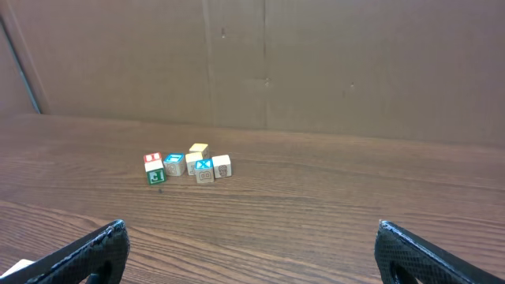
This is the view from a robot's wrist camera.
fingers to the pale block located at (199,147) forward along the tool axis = 39 centimeters
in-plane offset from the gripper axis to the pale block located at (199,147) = Left by 10 centimeters; down by 15 centimeters
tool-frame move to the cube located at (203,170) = Left by 8 centimeters; down by 16 centimeters; forward by 31 centimeters
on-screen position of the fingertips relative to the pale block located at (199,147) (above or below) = Below
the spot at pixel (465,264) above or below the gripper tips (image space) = Below
